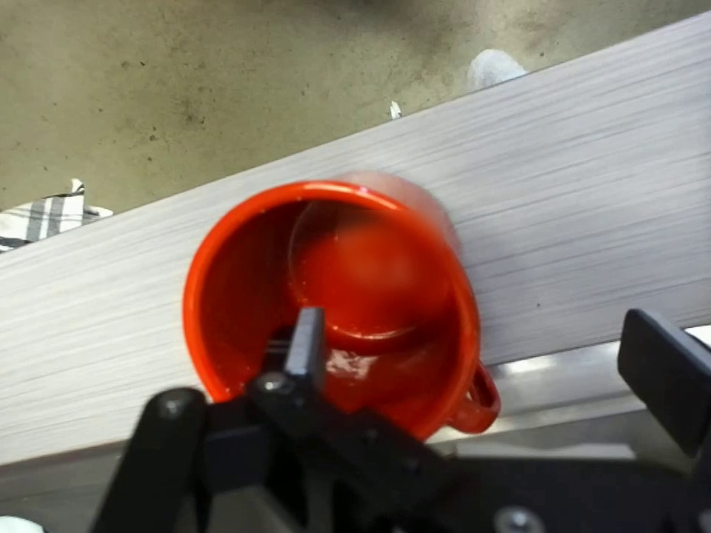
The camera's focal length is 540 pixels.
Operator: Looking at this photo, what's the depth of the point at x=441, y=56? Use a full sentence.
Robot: Seen from the camera, the point at x=441, y=56 lies at a depth of 41.9 in.
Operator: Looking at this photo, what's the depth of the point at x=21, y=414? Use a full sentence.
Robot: The camera is separated from the point at x=21, y=414 by 12.1 in.
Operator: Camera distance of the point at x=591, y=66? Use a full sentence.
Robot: In camera coordinates, the point at x=591, y=66 has a depth of 7.9 in.
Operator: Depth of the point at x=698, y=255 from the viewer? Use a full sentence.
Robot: The point at x=698, y=255 lies at roughly 8.3 in from the camera.
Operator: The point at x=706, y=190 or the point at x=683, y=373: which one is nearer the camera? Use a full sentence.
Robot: Between the point at x=683, y=373 and the point at x=706, y=190, the nearer to the camera turns out to be the point at x=683, y=373.
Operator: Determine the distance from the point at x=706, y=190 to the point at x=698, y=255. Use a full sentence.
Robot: A string stretched from the point at x=706, y=190 to the point at x=698, y=255 would measure 1.0 in.
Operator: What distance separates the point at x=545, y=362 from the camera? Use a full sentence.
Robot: In camera coordinates, the point at x=545, y=362 has a depth of 9.3 in.
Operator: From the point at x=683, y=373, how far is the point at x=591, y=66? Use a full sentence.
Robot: The vector from the point at x=683, y=373 to the point at x=591, y=66 has a length of 4.9 in.
